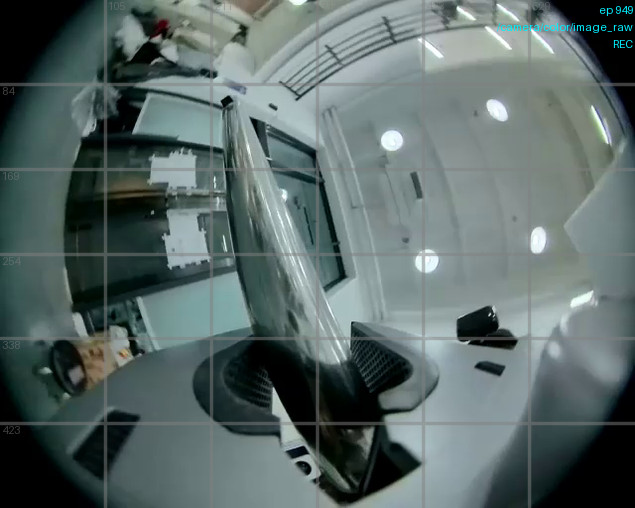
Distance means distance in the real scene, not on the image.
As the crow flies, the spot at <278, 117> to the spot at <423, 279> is five hundred one centimetres.
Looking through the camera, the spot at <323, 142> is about three hundred sixty-three centimetres away.
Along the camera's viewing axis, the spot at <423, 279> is three hundred thirty-nine centimetres out.
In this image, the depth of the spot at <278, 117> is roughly two hundred thirty-two centimetres.
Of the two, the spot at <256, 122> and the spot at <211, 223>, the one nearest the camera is the spot at <211, 223>.
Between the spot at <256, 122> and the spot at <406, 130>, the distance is three hundred seventy-five centimetres.
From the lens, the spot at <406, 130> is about three hundred one centimetres away.
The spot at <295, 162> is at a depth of three hundred twenty-five centimetres.
